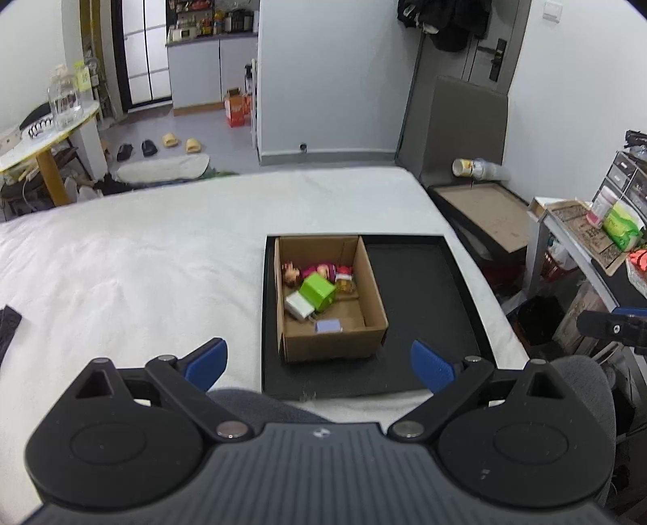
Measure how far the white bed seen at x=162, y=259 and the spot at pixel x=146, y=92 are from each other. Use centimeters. Best guess: 290.4 centimeters.
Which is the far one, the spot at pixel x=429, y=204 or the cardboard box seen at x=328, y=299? The spot at pixel x=429, y=204 is further away.
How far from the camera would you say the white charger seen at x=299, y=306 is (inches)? Approximately 19.2 inches.
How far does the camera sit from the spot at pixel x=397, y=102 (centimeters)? I'd estimate 157.4 centimeters.
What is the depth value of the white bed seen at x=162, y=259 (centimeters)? Somewhere near 58.3 centimeters.
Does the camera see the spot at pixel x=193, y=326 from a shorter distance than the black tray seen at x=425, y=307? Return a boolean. true
